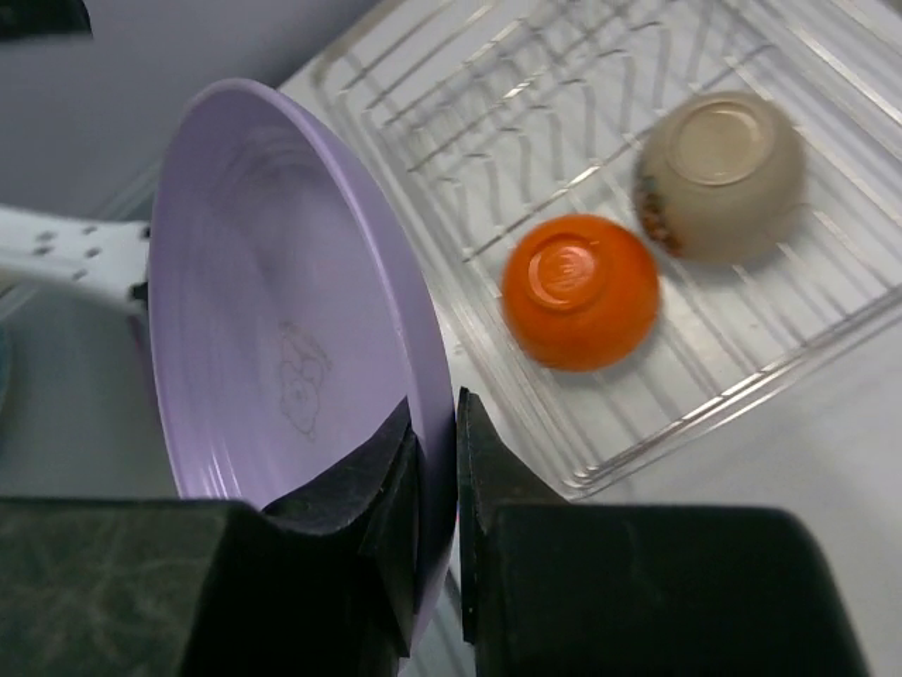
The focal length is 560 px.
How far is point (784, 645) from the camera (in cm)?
2.9
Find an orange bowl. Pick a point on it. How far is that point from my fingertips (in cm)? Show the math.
Where the fingertips would meet: at (442, 404), depth ~ 14.9 cm
Orange bowl: at (581, 292), depth ~ 35.3 cm
Forward = object depth - fingertip depth = 35.3 - 14.9 = 20.4 cm
Right of the fingertips ~ 8.1 cm
Down from the fingertips ~ -4.6 cm
Total distance = sqrt(forward**2 + right**2 + down**2) = sqrt(20.4**2 + 8.1**2 + (-4.6)**2) = 22.4 cm
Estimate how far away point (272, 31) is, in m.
0.61
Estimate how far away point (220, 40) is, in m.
0.59
